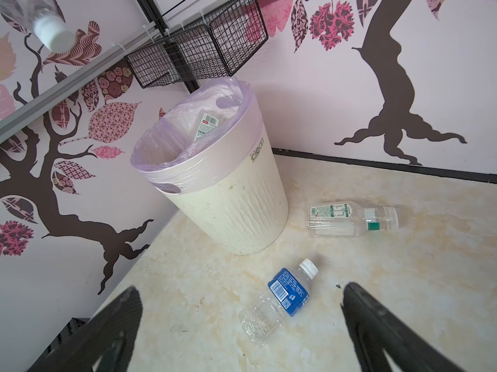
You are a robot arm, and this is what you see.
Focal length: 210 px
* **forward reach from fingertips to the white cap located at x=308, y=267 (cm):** 20.8
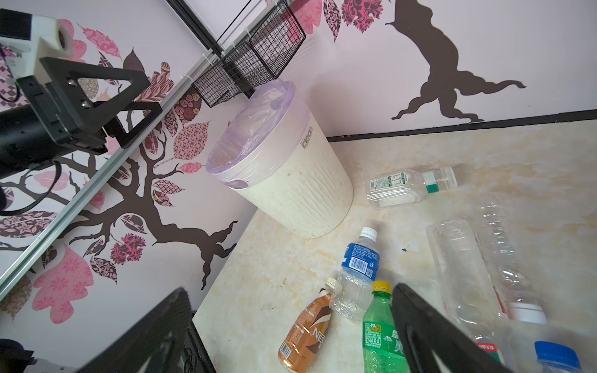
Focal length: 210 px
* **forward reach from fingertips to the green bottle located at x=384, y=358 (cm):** 9.0
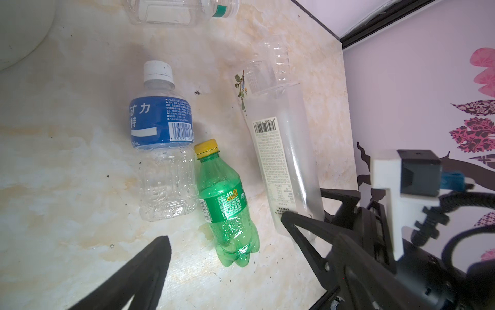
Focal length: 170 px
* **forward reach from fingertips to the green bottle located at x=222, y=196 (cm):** 10.5
